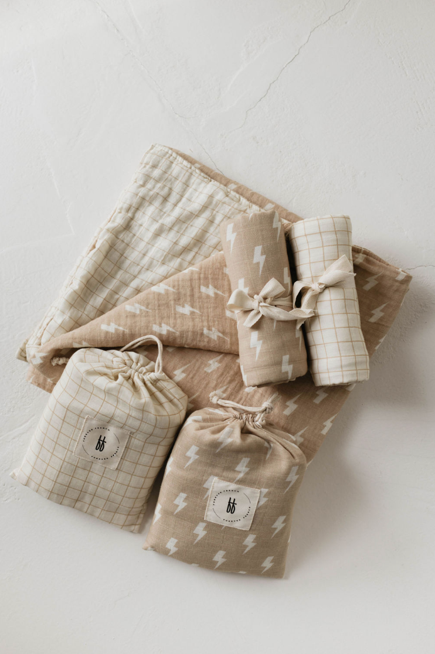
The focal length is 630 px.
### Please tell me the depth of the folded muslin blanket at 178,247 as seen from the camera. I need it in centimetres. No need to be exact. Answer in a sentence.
In this image, the depth of the folded muslin blanket at 178,247 is roughly 79 centimetres.

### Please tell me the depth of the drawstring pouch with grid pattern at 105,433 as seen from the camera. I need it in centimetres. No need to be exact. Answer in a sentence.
In this image, the depth of the drawstring pouch with grid pattern at 105,433 is roughly 73 centimetres.

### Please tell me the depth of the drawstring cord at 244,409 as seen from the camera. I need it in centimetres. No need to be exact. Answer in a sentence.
In this image, the depth of the drawstring cord at 244,409 is roughly 76 centimetres.

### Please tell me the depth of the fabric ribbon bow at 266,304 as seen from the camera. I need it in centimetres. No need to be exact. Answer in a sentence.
In this image, the depth of the fabric ribbon bow at 266,304 is roughly 69 centimetres.

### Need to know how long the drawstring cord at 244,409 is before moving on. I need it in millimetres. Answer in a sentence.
Based on the photo, the length of the drawstring cord at 244,409 is estimated at 74 millimetres.

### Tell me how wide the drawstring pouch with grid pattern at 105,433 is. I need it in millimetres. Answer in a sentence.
Width-wise, the drawstring pouch with grid pattern at 105,433 comes in at 152 millimetres.

